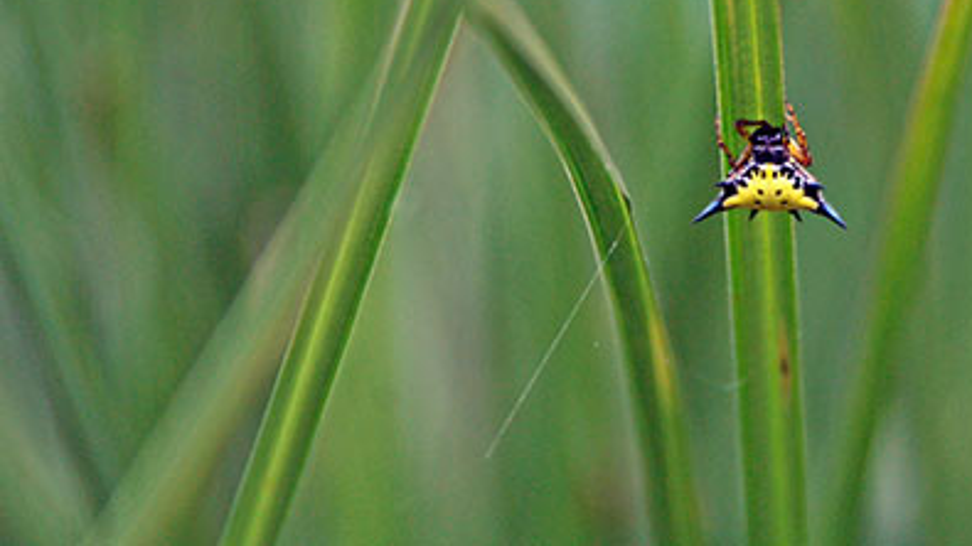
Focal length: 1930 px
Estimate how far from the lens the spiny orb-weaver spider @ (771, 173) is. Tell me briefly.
Around 152mm.
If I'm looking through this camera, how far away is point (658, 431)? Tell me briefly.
Estimated at 155mm.
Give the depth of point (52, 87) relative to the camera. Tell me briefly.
198mm.
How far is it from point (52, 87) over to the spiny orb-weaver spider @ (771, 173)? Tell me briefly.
Looks like 84mm.
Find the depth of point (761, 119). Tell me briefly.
I'd say 152mm.
